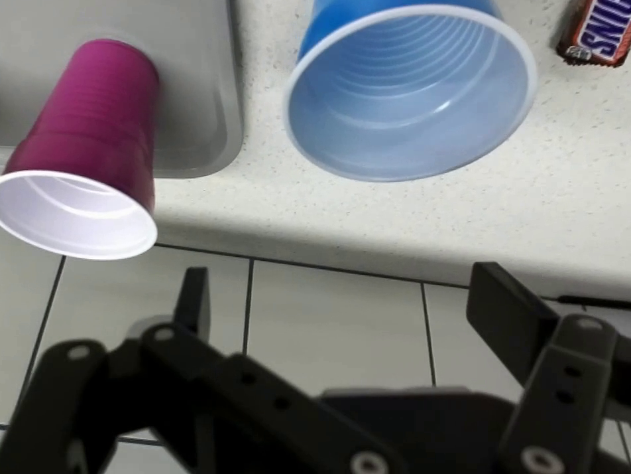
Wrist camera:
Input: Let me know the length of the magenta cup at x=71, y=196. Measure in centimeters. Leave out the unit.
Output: 13.1
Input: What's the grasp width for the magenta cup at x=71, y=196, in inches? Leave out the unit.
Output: 3.0
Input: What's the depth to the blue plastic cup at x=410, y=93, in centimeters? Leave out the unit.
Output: 23.5
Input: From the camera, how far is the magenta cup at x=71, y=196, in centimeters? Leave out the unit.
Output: 31.0
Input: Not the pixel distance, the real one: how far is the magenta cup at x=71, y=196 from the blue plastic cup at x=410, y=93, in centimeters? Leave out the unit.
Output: 21.1
